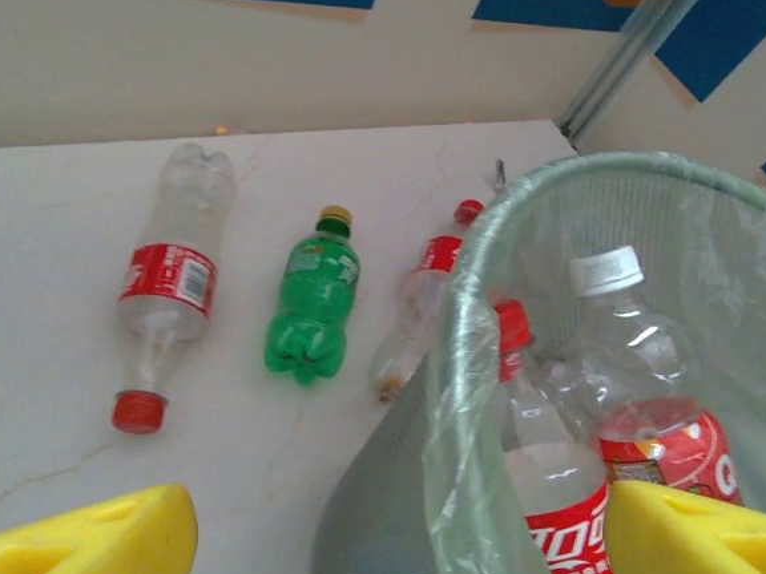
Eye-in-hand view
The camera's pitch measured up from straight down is 40°.
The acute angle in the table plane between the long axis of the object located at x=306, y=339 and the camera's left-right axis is 84°.
